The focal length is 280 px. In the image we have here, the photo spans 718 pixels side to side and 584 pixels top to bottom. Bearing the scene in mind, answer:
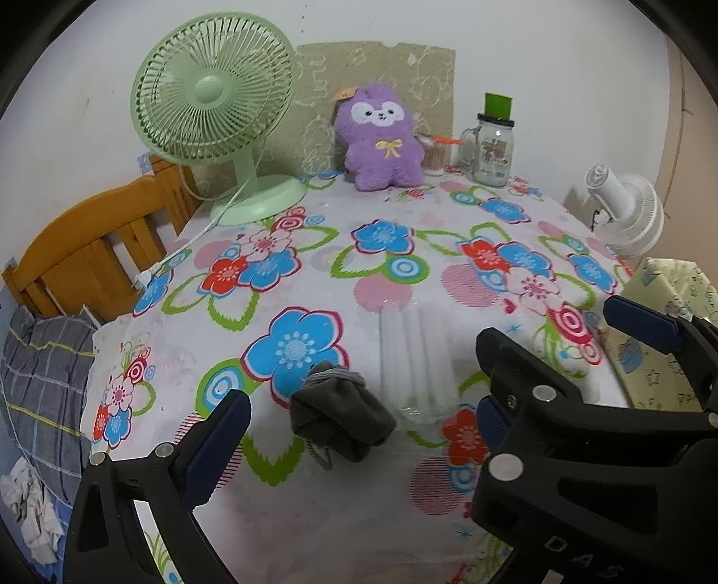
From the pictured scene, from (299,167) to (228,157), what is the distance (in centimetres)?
23.1

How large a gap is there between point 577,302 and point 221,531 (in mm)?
372

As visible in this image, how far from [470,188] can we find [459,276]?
0.27m

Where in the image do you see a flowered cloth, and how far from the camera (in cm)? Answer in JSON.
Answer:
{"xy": [404, 278], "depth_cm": 26.5}

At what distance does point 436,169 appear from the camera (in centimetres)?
47.3

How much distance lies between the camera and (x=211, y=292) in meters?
0.27

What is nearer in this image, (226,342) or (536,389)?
(536,389)

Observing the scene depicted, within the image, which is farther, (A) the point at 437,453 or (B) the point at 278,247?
(B) the point at 278,247

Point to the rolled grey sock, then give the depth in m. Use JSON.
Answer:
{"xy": [339, 411], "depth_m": 0.130}

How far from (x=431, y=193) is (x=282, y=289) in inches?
11.65

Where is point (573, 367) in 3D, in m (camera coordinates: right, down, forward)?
(0.181, 0.045, 0.182)

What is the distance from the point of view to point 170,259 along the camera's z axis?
32.5 cm

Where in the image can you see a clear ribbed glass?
[415, 359]

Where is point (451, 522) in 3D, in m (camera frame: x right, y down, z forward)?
(0.052, 0.121, 0.121)

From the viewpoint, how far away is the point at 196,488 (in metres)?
0.06

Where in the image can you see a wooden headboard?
(90,251)

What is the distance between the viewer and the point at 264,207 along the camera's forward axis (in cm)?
37.6

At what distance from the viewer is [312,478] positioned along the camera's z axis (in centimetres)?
14.5

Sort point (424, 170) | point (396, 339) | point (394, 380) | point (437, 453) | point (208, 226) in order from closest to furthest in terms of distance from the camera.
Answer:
point (437, 453) < point (394, 380) < point (396, 339) < point (208, 226) < point (424, 170)

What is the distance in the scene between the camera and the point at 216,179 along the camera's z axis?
1.545 ft

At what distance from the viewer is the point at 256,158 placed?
463mm
